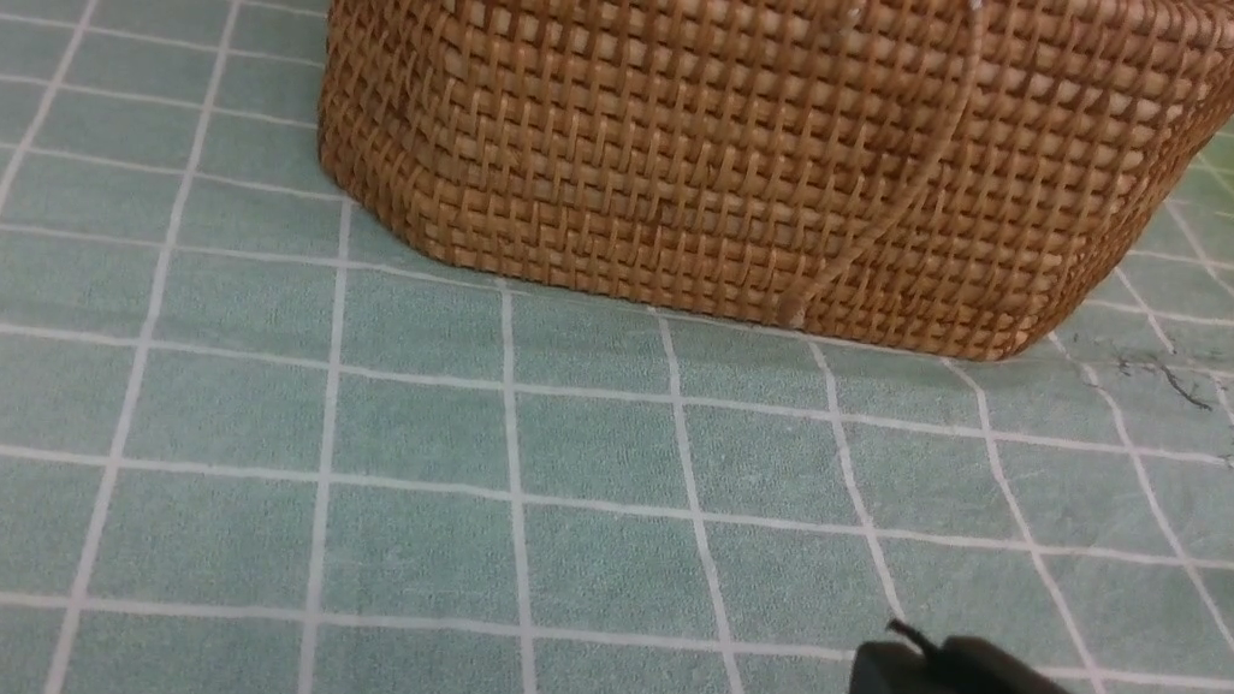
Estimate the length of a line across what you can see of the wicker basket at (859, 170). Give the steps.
True size ≈ 25.1 cm
Edges: (334, 179), (1178, 179)
Apparent size = 1178 - 334 = 844 px
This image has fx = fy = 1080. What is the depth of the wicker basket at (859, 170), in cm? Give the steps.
Depth = focal length × true size / apparent size = 1080 × 25.1 / 844 = 32.1 cm
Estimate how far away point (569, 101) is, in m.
0.29
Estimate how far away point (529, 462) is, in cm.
30.2
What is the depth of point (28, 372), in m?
0.28
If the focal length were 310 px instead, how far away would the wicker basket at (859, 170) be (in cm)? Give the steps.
Depth = focal length × true size / apparent size = 310 × 25.1 / 844 = 9.2 cm
